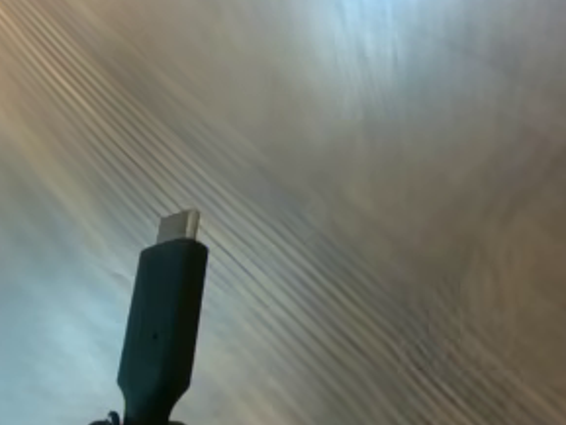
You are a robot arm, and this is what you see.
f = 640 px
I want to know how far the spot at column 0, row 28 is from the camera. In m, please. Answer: around 0.249 meters
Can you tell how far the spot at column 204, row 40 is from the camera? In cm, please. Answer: around 19.3 centimeters
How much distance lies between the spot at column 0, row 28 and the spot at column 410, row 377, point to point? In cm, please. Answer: around 21.0 centimeters
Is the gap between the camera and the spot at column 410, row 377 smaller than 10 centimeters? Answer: no
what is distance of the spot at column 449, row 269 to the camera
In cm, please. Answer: around 14.9 centimeters
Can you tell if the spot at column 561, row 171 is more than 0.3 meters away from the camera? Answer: no
